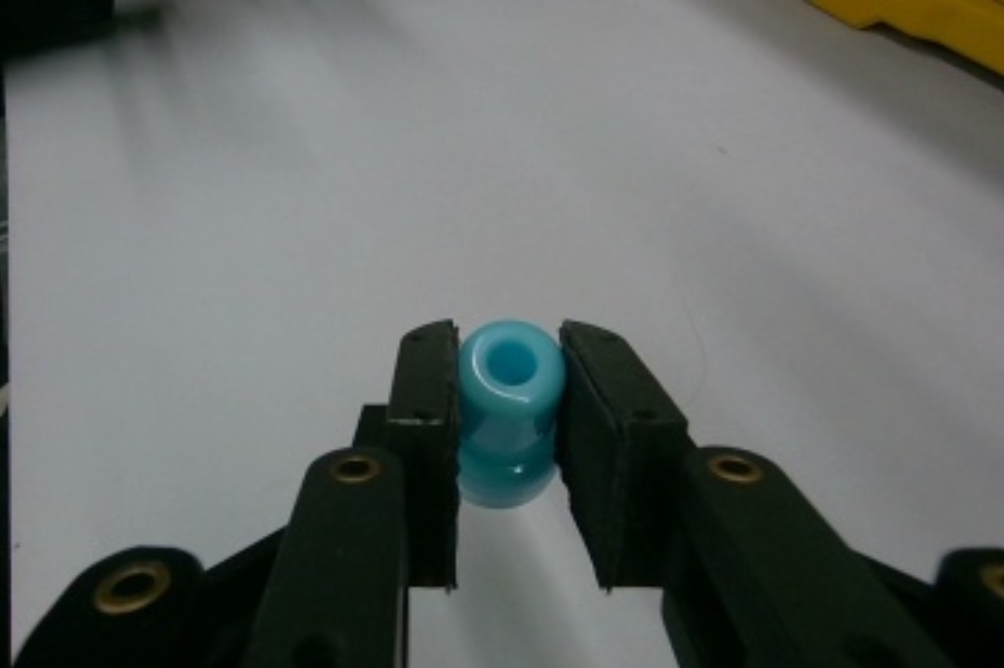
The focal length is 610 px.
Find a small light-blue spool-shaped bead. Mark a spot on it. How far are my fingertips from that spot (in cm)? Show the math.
Where the fingertips would meet: at (502, 370), depth: about 11.2 cm
Small light-blue spool-shaped bead: at (507, 406), depth: about 9.2 cm
Forward = object depth - fingertip depth = 9.2 - 11.2 = -2.0 cm
Right of the fingertips: about -0.1 cm
Down from the fingertips: about 0.4 cm
Total distance = sqrt(forward^2 + right^2 + down^2) = sqrt((-2.0)^2 + (-0.1)^2 + 0.4^2) = 2.0 cm
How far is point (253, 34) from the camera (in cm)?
30.8
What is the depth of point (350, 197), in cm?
22.9
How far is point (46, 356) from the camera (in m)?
0.196
